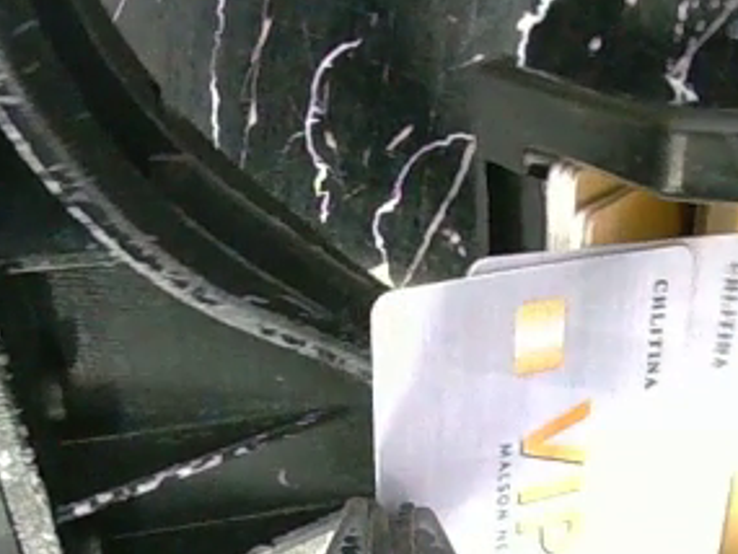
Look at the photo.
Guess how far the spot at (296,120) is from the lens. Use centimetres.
22.6 centimetres
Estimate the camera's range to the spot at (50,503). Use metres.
0.142 metres
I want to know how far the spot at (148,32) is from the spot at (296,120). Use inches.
1.6 inches
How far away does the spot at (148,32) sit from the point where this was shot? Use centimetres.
23.4 centimetres
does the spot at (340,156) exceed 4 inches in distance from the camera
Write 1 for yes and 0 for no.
1
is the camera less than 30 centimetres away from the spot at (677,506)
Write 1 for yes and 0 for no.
1
